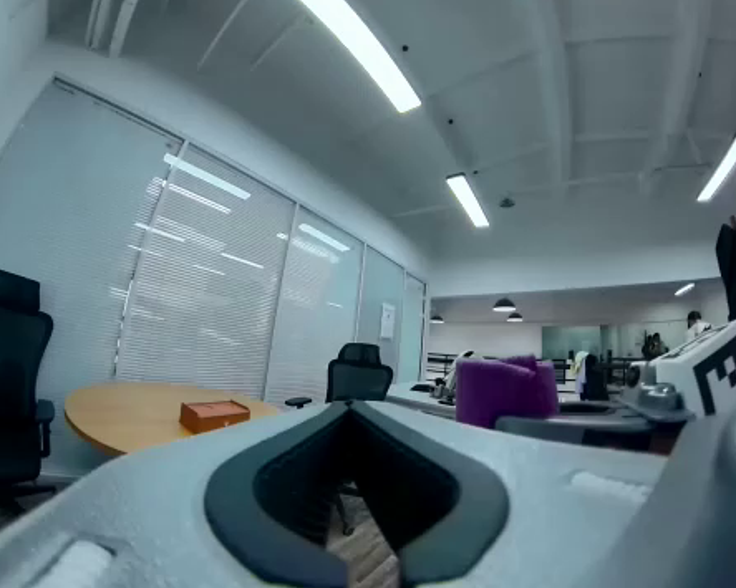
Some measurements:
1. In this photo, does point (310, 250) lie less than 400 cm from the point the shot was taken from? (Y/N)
Y.
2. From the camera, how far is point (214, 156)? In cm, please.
Approx. 162.4 cm.
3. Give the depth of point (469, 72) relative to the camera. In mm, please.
Approx. 1962 mm.
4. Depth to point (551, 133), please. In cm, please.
Approx. 246.2 cm.
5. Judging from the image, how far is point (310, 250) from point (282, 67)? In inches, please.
Approx. 78.1 in.
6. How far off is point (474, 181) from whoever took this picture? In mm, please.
Approx. 3630 mm.
